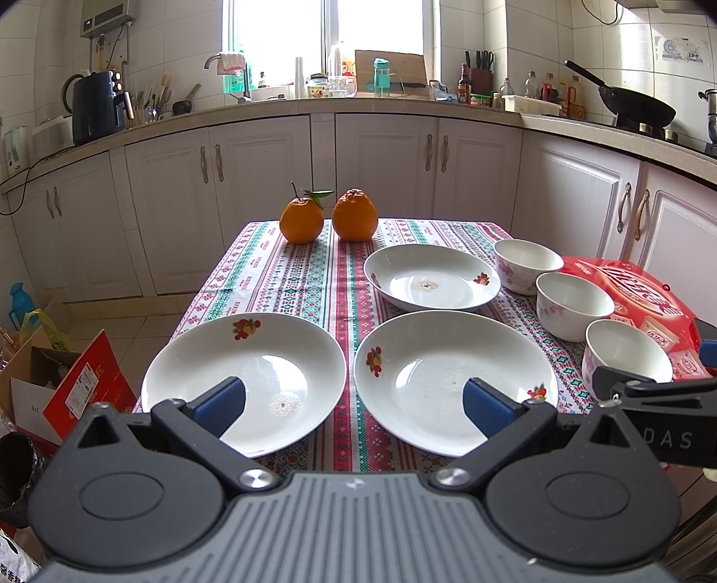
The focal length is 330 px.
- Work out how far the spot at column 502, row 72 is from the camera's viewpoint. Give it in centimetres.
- Its depth is about 121.1 cm.
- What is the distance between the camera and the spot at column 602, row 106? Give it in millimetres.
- Estimated at 1042 mm.
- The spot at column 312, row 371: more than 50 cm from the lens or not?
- No
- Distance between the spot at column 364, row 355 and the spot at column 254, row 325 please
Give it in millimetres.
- About 127 mm.
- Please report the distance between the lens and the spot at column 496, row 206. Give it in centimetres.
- I'd say 128.4 cm.
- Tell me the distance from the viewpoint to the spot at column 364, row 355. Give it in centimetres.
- About 29.2 cm from the camera.
